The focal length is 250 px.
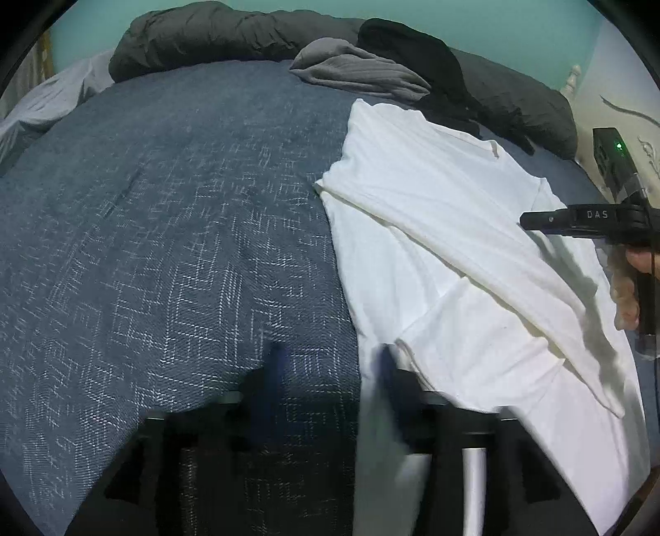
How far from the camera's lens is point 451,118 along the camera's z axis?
0.380m

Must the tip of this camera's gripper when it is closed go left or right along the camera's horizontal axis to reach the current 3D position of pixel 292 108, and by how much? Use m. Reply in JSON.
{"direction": "left", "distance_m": 0.049}

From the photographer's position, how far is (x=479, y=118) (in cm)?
52.5

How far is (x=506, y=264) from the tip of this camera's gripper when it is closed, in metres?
0.152

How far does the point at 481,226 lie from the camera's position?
7.19 inches

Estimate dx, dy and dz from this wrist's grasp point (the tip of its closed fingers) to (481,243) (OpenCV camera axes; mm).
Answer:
(119, -65, 42)

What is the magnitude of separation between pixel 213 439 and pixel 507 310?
190mm

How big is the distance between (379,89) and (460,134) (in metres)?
0.202

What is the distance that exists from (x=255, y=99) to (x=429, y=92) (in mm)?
409

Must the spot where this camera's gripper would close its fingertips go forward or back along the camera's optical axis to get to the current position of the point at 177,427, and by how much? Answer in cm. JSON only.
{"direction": "back", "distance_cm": 7.4}

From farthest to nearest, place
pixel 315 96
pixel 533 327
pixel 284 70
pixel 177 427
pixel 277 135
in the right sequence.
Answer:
pixel 284 70
pixel 315 96
pixel 277 135
pixel 533 327
pixel 177 427

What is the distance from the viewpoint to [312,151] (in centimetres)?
21.8

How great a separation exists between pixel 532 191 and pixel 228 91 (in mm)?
511

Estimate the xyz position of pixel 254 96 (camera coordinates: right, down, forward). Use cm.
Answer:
(-11.4, -28.2, 30.2)

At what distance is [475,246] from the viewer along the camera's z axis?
0.170m

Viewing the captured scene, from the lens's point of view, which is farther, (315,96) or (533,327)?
(315,96)

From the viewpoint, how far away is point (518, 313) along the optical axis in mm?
150

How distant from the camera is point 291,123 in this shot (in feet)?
0.824

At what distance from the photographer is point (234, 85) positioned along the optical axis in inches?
13.12

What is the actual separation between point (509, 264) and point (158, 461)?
0.233 metres

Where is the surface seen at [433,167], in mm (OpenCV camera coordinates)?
(105, -115, 224)

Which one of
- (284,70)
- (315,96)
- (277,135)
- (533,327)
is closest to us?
(533,327)

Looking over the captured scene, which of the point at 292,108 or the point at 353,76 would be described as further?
the point at 353,76

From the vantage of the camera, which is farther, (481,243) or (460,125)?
(460,125)

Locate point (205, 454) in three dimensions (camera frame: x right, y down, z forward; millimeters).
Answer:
(-31, 44, 48)

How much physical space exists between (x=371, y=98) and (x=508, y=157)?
27.9 cm

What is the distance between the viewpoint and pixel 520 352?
0.441ft
